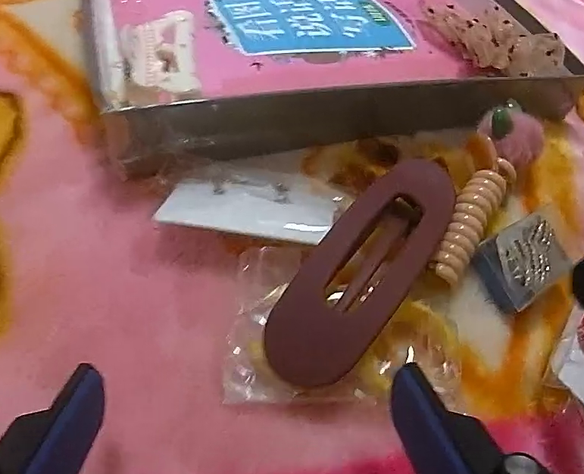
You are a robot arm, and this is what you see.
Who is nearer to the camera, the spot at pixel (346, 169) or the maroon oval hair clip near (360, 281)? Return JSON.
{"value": "maroon oval hair clip near (360, 281)"}

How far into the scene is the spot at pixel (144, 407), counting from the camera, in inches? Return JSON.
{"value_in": 5.5}

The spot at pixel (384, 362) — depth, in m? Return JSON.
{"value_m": 0.154}

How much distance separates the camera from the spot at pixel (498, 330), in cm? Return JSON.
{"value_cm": 17.6}

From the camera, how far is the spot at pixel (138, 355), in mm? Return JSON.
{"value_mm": 149}

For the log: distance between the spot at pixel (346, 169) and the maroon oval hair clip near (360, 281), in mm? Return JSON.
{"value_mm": 81}

